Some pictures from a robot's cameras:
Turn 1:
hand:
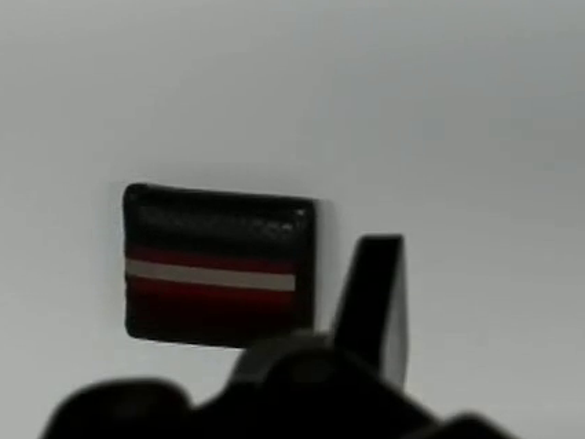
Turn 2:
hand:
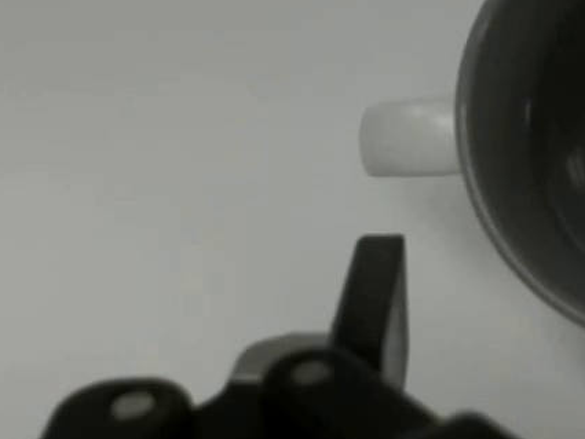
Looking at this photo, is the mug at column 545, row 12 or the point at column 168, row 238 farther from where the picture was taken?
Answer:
the point at column 168, row 238
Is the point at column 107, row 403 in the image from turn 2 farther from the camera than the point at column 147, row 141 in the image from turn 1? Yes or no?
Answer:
no
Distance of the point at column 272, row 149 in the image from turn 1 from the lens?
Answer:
22.3 inches
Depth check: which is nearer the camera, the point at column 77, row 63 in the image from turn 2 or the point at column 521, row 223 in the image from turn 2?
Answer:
the point at column 521, row 223 in the image from turn 2
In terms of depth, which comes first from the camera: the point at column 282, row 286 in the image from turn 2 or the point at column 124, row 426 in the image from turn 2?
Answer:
the point at column 124, row 426 in the image from turn 2
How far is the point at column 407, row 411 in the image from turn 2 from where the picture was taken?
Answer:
4.3 inches
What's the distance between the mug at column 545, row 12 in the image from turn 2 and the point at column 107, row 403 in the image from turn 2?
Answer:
4.6 inches
